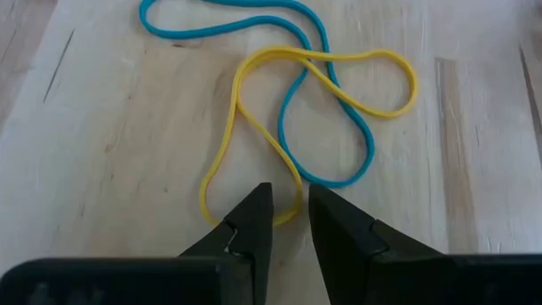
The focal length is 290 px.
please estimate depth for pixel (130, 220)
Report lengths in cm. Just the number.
10.5

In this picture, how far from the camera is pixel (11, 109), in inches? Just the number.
4.5

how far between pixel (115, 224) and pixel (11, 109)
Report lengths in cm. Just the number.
6.5

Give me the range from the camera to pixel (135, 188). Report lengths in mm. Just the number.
108

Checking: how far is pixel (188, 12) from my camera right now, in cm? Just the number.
13.3

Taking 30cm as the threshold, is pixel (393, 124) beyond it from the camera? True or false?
False

